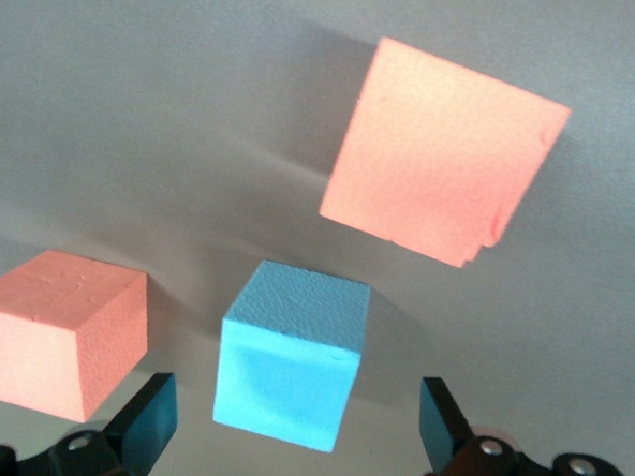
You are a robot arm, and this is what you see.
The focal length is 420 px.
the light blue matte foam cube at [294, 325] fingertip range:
30 mm
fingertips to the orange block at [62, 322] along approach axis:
31 mm
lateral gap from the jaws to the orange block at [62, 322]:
left: 113 mm
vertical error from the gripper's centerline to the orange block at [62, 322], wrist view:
up: 22 mm
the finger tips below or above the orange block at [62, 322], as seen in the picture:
below
